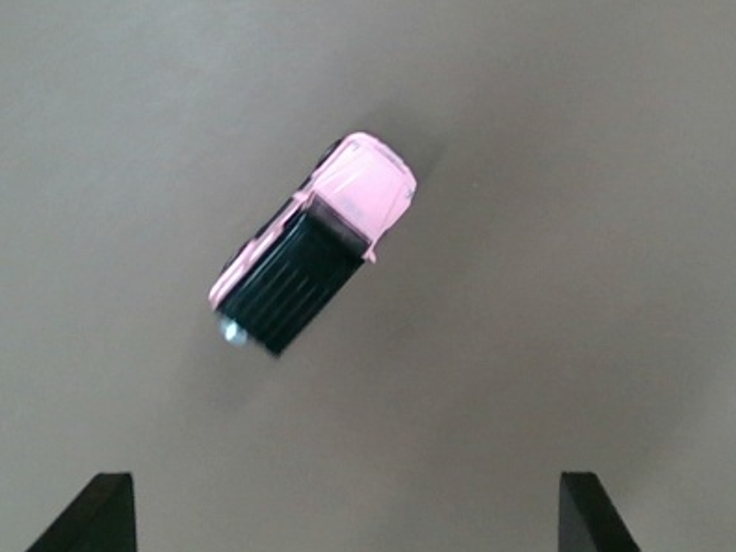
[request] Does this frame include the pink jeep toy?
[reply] yes
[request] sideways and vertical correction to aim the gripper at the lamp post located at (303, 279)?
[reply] I can't tell, because I don't see any lamp post.
